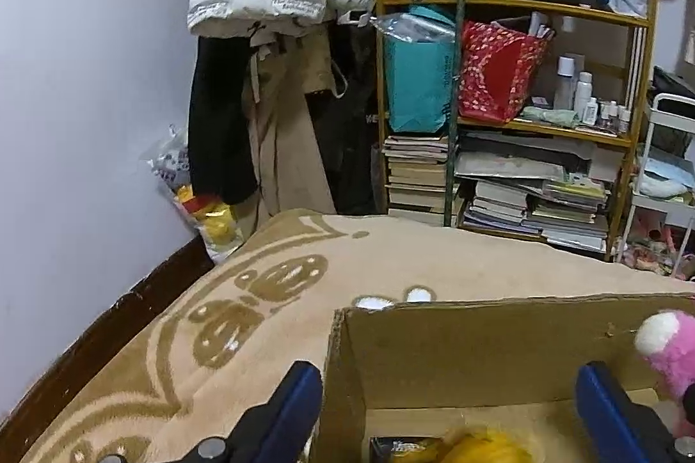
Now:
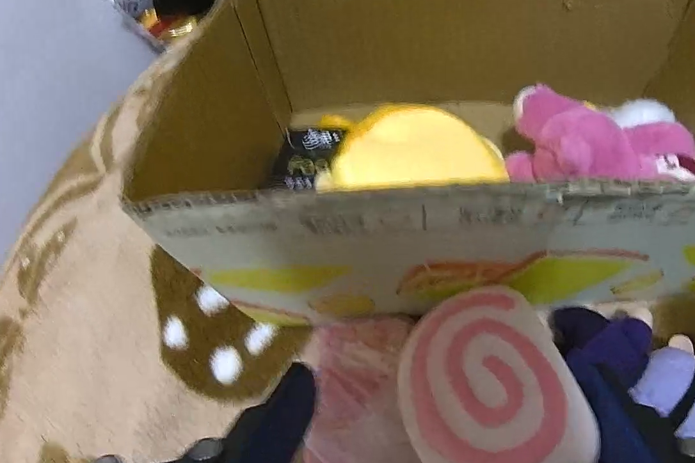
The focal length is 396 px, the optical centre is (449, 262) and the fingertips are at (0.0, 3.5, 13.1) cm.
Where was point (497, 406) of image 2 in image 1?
out of view
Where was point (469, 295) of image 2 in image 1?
out of view
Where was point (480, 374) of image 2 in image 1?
out of view
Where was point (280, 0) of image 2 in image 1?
[367, 338]
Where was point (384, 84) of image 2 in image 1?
[448, 393]
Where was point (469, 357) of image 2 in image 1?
out of view
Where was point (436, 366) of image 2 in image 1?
out of view
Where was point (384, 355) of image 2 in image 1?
out of view
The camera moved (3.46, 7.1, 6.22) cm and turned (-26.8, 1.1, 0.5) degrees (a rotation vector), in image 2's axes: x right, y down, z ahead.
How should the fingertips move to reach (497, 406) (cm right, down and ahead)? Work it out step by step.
Match in image 1: out of view, so can't triangulate
Depth ~ 10.6 cm
Right of the camera ~ 1.4 cm
Down from the camera ~ 4.1 cm
From the fingertips = (right, down, depth) - fingertips = (1.4, 4.1, 10.6) - (0.0, 3.5, 13.1) = (1.4, 0.6, -2.5) cm
Between the fingers? maybe
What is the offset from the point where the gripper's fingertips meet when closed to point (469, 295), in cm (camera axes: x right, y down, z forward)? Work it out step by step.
Match in image 1: out of view, so can't triangulate
Depth ~ 14.0 cm
Right of the camera = (x - centre x) * depth / focal length = (469 - 449) * 14.0 / 396 = 0.7 cm
Down from the camera = (y - centre y) * depth / focal length = (295 - 262) * 14.0 / 396 = 1.2 cm
From the fingertips = (right, down, depth) - fingertips = (0.7, 1.2, 14.0) - (0.0, 3.5, 13.1) = (0.7, -2.3, 0.9) cm
Between the fingers? no
